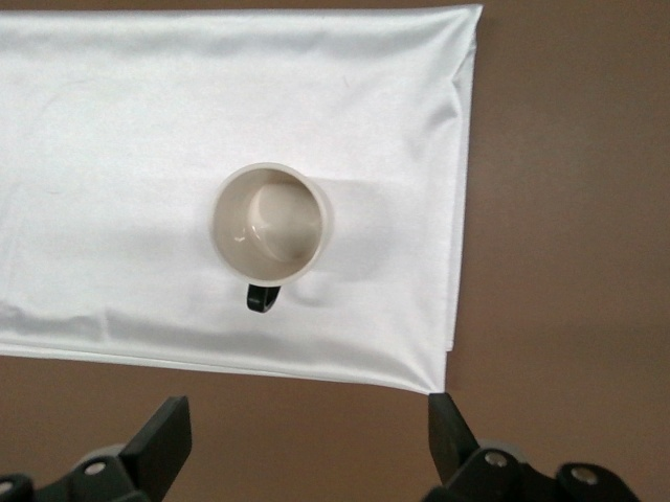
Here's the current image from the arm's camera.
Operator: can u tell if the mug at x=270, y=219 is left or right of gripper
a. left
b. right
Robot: a. left
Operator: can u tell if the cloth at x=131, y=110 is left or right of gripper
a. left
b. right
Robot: a. left
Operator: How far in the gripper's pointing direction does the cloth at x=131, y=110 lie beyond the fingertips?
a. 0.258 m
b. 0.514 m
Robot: a. 0.258 m
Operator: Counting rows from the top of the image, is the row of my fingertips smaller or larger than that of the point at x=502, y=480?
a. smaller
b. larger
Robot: a. smaller
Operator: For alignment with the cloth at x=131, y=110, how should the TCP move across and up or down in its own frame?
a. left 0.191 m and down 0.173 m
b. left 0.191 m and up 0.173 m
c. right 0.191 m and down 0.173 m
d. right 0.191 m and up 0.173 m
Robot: b. left 0.191 m and up 0.173 m
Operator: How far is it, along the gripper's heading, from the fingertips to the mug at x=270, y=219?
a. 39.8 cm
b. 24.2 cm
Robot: b. 24.2 cm
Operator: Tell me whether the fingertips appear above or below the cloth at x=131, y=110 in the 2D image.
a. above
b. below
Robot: b. below
